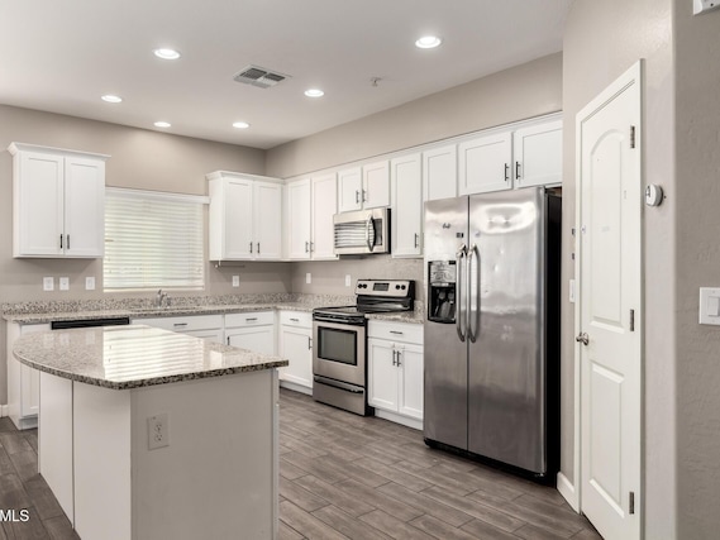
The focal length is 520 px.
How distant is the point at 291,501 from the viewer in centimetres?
287

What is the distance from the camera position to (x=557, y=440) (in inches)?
125

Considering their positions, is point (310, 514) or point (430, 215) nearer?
point (310, 514)

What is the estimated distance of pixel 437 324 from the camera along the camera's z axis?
12.3ft

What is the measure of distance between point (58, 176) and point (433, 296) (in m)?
3.41

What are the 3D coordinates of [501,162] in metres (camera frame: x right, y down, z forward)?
(1.07, -0.81, 3.95)

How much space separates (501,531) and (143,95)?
417 centimetres

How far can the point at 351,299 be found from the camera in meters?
5.59

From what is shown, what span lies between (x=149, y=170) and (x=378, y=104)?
8.37ft

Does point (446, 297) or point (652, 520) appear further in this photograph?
point (446, 297)

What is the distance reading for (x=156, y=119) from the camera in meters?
5.08

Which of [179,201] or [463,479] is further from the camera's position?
[179,201]

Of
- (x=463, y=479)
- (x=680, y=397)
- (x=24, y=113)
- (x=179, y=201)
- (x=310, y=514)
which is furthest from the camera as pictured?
(x=179, y=201)

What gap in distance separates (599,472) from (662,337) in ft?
3.19

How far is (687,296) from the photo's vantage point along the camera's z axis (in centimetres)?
175

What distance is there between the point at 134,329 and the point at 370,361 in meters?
2.01

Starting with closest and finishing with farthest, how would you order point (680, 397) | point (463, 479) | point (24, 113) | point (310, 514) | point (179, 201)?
1. point (680, 397)
2. point (310, 514)
3. point (463, 479)
4. point (24, 113)
5. point (179, 201)

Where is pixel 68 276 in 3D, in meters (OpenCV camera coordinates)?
(-2.76, 0.06, 4.83)

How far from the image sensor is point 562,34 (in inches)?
132

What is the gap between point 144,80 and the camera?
4.02 metres

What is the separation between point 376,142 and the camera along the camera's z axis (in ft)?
16.5

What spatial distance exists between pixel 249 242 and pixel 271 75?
91.3 inches

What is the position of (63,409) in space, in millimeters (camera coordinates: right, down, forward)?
(-1436, 675, 2468)
